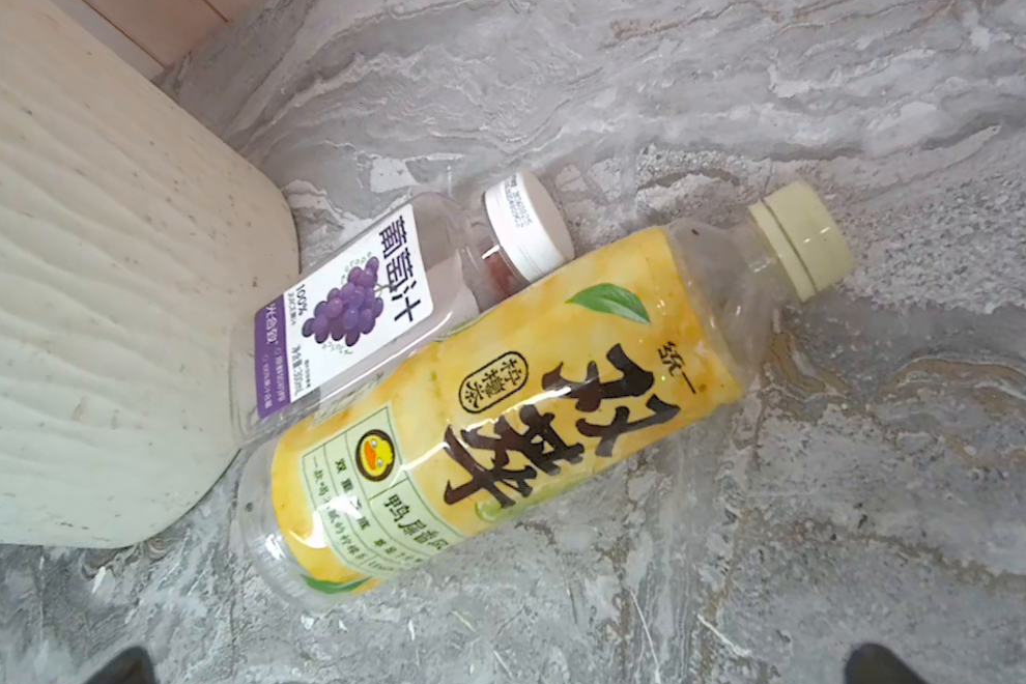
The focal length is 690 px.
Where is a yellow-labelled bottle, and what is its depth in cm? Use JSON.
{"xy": [625, 345], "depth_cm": 19.3}
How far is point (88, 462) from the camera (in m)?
0.29
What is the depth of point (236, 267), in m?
0.33
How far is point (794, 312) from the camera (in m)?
0.23
